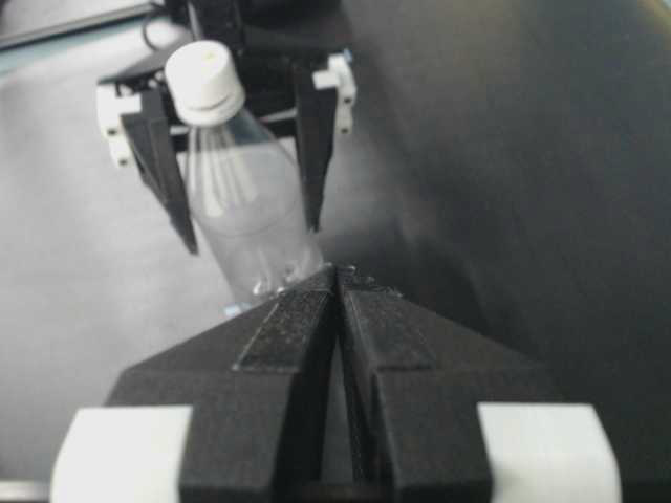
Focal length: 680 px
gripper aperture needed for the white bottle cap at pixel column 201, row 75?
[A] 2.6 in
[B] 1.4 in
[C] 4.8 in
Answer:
B
